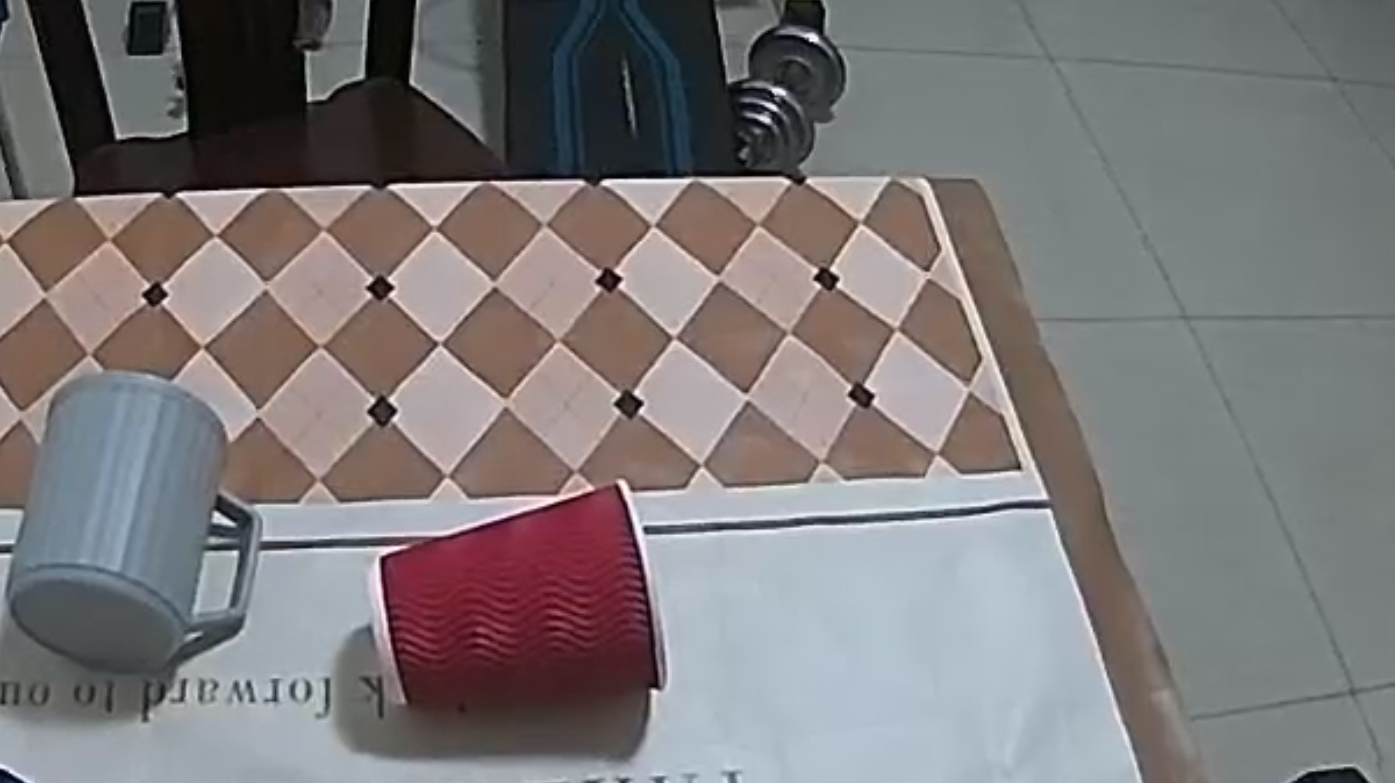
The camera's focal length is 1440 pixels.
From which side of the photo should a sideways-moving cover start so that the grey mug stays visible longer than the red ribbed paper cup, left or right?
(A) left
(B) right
B
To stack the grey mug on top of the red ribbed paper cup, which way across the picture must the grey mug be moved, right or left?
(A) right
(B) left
A
